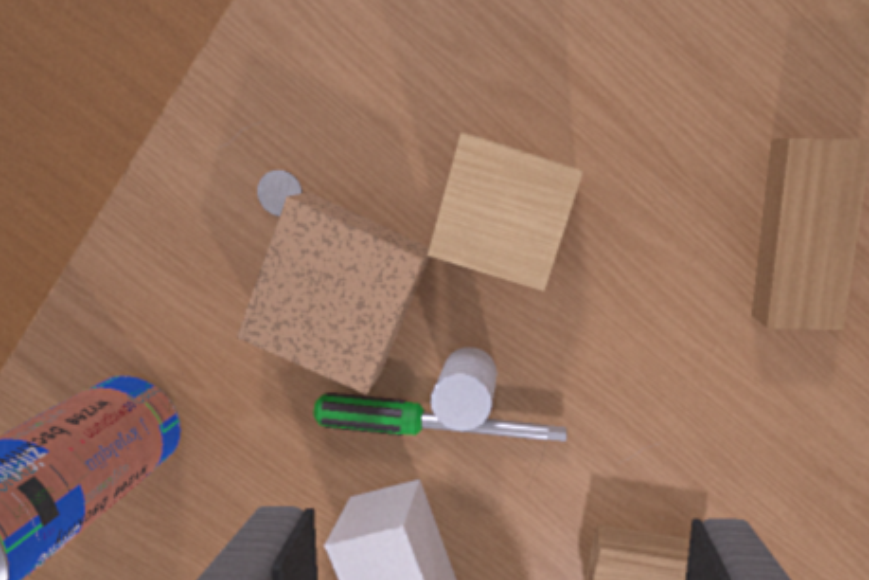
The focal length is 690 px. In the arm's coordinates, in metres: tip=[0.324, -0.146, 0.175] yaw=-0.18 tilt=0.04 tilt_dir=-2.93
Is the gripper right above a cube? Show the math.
Cube: at (504, 211)
Where the gripper would land: (524, 306)
Offset right in the image ≈ -0.009 m
Offset up in the image ≈ 0.051 m
Image right, in the arm's axes = (cos(yaw), sin(yaw)) = (cos(-0.18), sin(-0.18)) = (0.984, -0.179)
Image up, in the arm's axes = (-sin(yaw), cos(yaw)) = (0.179, 0.984)
Move = offset right · image right + offset up · image up = -0.009 · (0.984, -0.179) + 0.051 · (0.179, 0.984) = (0.000, 0.052) m
Target = tip + move = (0.324, -0.146) + (0.000, 0.052) = (0.324, -0.094) m
Length of the move = √(0.000² + 0.052²) = 0.052 m
Lined up (within 0.02 m)? 0.052 ≥ 0.02, so no
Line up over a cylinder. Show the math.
Cylinder: at (464, 389)
Where the gripper would land: (524, 306)
Offset right in the image ≈ -0.026 m
Offset up in the image ≈ -0.030 m
Image right, in the arm's axes = (cos(yaw), sin(yaw)) = (cos(-0.18), sin(-0.18)) = (0.984, -0.179)
Image up, in the arm's axes = (-sin(yaw), cos(yaw)) = (0.179, 0.984)
Move = offset right · image right + offset up · image up = -0.026 · (0.984, -0.179) + (-0.030) · (0.179, 0.984) = (-0.031, -0.025) m
Target = tip + move = (0.324, -0.146) + (-0.031, -0.025) = (0.293, -0.171) m
Length of the move = √((-0.031)² + (-0.025)²) = 0.040 m
Lined up before moving (within 0.02 m)? 0.040 ≥ 0.02, so no
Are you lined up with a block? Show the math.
Block: at (809, 232)
Where the gripper would land: (524, 306)
Offset right in the image ≈ 0.126 m
Offset up in the image ≈ 0.045 m
Image right, in the arm's axes = (cos(yaw), sin(yaw)) = (cos(-0.18), sin(-0.18)) = (0.984, -0.179)
Image up, in the arm's axes = (-sin(yaw), cos(yaw)) = (0.179, 0.984)
Move = offset right · image right + offset up · image up = 0.126 · (0.984, -0.179) + 0.045 · (0.179, 0.984) = (0.132, 0.022) m
Target = tip + move = (0.324, -0.146) + (0.132, 0.022) = (0.456, -0.124) m
Length of the move = √(0.132² + 0.022²) = 0.134 m
Lined up (within 0.02 m)? 0.134 ≥ 0.02, so no
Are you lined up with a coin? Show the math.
Coin: at (277, 190)
Where the gripper would land: (524, 306)
Offset right in the image ≈ -0.121 m
Offset up in the image ≈ 0.053 m
Image right, in the arm's axes = (cos(yaw), sin(yaw)) = (cos(-0.18), sin(-0.18)) = (0.984, -0.179)
Image up, in the arm's axes = (-sin(yaw), cos(yaw)) = (0.179, 0.984)
Move = offset right · image right + offset up · image up = -0.121 · (0.984, -0.179) + 0.053 · (0.179, 0.984) = (-0.110, 0.074) m
Target = tip + move = (0.324, -0.146) + (-0.110, 0.074) = (0.214, -0.072) m
Length of the move = √((-0.110)² + 0.074²) = 0.133 m
Lined up (within 0.02 m)? 0.133 ≥ 0.02, so no
